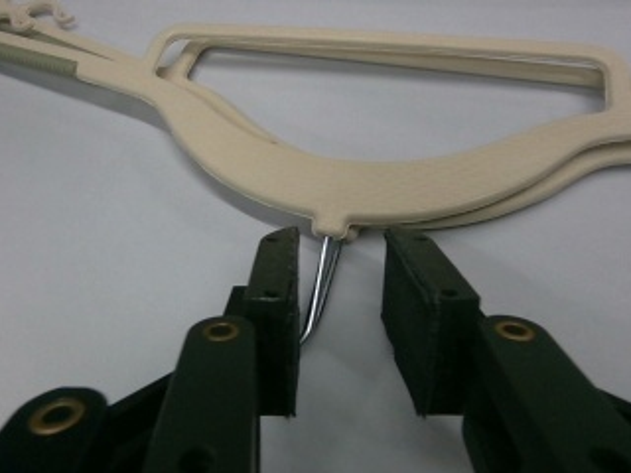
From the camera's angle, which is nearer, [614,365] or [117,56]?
[614,365]

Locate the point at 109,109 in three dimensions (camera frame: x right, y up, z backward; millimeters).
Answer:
(-75, 46, -153)

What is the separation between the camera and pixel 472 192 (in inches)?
4.59

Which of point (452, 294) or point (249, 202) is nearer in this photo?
point (452, 294)

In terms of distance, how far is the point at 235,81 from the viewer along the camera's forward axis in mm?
154

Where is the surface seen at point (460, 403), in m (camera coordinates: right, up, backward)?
(0.024, -0.028, -0.073)

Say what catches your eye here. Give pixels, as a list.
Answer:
- hanger (403,182)

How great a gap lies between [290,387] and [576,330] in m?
0.072

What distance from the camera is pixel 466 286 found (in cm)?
7.1

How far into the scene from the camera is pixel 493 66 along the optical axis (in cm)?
14.3

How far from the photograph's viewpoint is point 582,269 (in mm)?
109

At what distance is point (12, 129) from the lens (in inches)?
6.04

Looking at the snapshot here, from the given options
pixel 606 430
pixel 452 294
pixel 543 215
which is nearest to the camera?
pixel 606 430

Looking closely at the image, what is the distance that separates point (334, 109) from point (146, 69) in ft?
0.232

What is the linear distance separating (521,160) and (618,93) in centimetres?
4.2

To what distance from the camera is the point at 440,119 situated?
13.6 centimetres

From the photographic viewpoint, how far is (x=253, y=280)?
7.6cm

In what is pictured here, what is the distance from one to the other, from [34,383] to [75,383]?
11 mm
